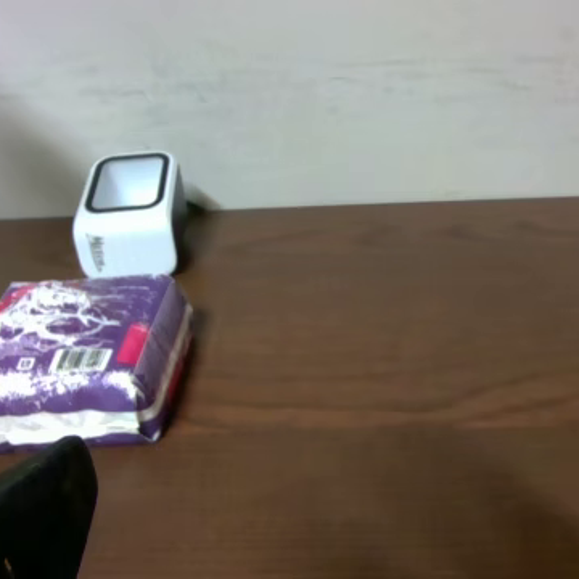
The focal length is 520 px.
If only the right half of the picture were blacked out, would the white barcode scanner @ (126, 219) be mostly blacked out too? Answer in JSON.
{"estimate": "no"}
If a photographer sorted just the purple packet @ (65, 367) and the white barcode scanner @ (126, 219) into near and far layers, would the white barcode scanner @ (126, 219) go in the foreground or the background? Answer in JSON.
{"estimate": "the background"}
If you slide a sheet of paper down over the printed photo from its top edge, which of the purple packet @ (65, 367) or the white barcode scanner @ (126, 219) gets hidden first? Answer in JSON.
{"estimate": "the white barcode scanner"}
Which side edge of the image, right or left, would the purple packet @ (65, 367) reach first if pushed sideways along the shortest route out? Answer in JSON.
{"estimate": "left"}
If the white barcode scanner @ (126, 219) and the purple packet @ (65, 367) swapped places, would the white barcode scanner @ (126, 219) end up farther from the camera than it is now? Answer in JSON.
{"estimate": "no"}
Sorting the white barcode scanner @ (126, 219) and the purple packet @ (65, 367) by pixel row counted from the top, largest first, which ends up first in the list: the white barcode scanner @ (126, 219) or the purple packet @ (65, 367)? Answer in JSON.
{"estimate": "the purple packet"}
